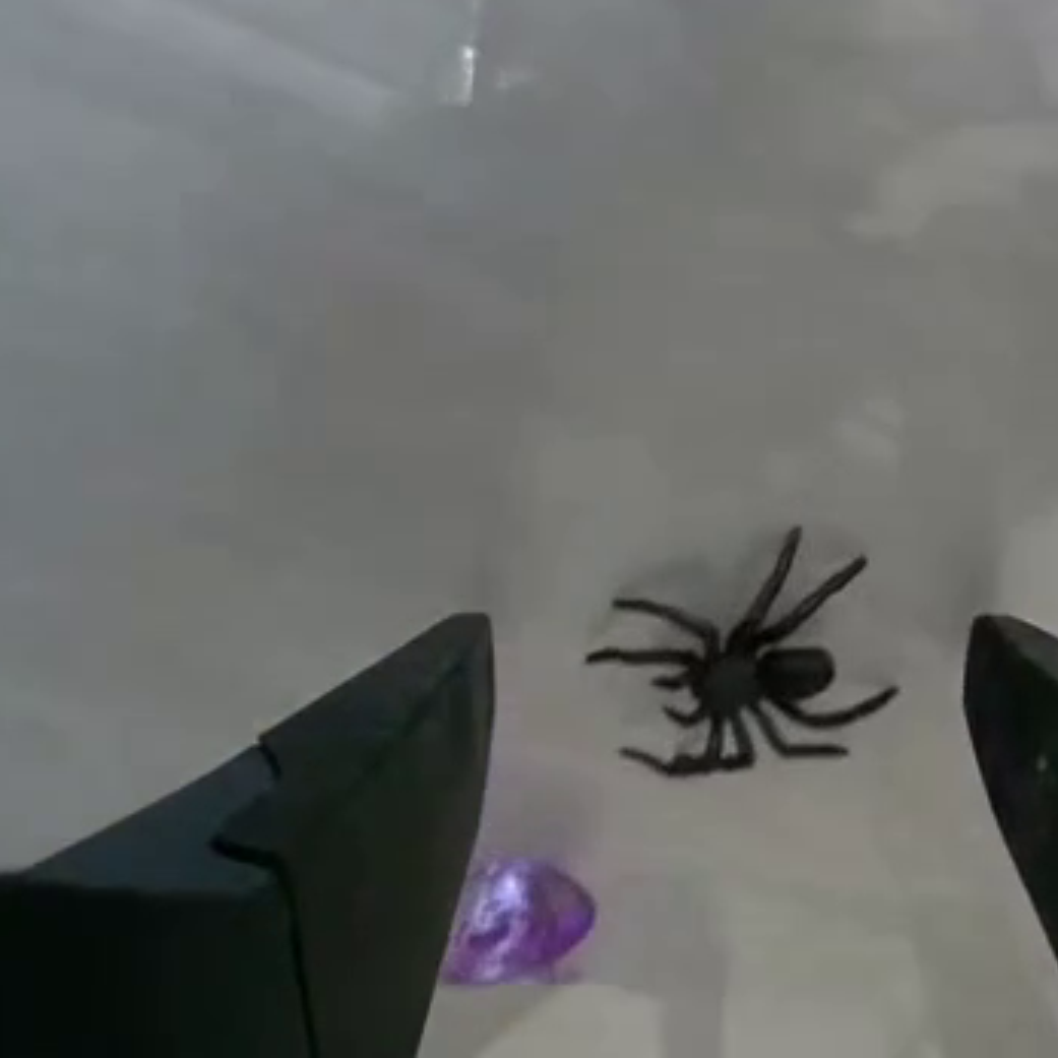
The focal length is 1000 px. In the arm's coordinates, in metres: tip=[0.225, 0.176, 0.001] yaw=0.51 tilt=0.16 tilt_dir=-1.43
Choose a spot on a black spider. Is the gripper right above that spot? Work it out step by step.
Black spider: at (745, 675)
Where the gripper would land: (758, 673)
Error right in the image ~ -0.001 m
Error up in the image ~ 0.000 m
Image right, in the arm's axes = (cos(yaw), sin(yaw)) = (cos(0.51), sin(0.51)) = (0.873, 0.488)
Image up, in the arm's axes = (-sin(yaw), cos(yaw)) = (-0.488, 0.873)
Move = error right * image right + error up * image up = -0.001 * (0.873, 0.488) + 0.000 * (-0.488, 0.873) = (-0.001, 0.000) m
New position = tip + move = (0.225, 0.176) + (-0.001, 0.000) = (0.224, 0.176) m
Length of the move = sqrt((-0.001)**2 + 0.000**2) = 0.001 m
Lined up (within 0.02 m)? 0.001 < 0.02, so yes
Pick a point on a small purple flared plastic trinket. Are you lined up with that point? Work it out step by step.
Small purple flared plastic trinket: at (522, 925)
Where the gripper would land: (758, 673)
Error right in the image ~ -0.028 m
Error up in the image ~ -0.040 m
Image right, in the arm's axes = (cos(yaw), sin(yaw)) = (cos(0.51), sin(0.51)) = (0.873, 0.488)
Image up, in the arm's axes = (-sin(yaw), cos(yaw)) = (-0.488, 0.873)
Move = error right * image right + error up * image up = -0.028 * (0.873, 0.488) + (-0.040) * (-0.488, 0.873) = (-0.005, -0.049) m
New position = tip + move = (0.225, 0.176) + (-0.005, -0.049) = (0.220, 0.127) m
Length of the move = sqrt((-0.005)**2 + (-0.049)**2) = 0.049 m
Lined up (within 0.02 m)? 0.049 >= 0.02, so no
